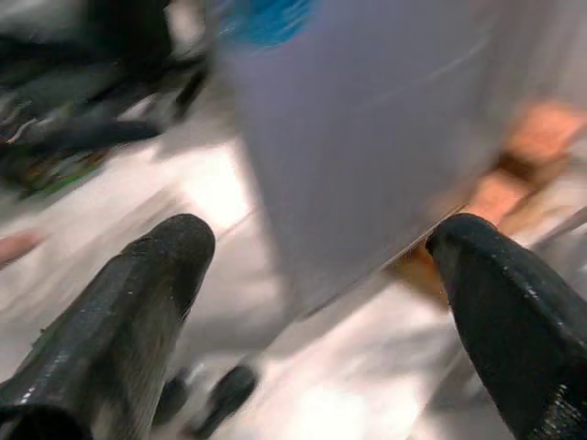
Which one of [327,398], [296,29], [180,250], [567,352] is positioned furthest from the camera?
[327,398]

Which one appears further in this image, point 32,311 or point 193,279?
point 32,311

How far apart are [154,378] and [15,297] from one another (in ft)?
3.794

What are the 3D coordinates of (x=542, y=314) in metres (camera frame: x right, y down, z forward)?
(0.043, 0.017, 0.062)

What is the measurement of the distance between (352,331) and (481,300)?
2.513 ft

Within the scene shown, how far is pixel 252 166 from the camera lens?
1.083 ft

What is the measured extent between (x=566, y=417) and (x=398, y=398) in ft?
2.441

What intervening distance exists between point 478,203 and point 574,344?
2.783ft

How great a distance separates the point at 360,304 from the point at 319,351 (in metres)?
0.141

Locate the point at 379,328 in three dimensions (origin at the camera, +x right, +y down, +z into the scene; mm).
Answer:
(190, 246, 800)

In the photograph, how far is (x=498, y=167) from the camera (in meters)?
0.857

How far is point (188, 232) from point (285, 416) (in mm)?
735

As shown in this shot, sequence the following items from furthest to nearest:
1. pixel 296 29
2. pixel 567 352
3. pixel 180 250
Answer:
pixel 296 29, pixel 180 250, pixel 567 352

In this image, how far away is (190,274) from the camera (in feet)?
0.289

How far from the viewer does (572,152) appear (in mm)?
869

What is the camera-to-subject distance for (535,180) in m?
0.845

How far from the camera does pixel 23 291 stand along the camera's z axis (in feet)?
3.210

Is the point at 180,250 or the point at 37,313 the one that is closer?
the point at 180,250

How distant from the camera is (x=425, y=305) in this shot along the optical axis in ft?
2.688

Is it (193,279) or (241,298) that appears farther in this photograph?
(241,298)

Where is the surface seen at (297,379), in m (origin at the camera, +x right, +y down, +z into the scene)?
(0.012, 0.336, 0.752)

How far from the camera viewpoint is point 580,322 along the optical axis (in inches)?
2.37

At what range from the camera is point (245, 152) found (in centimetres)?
31.9
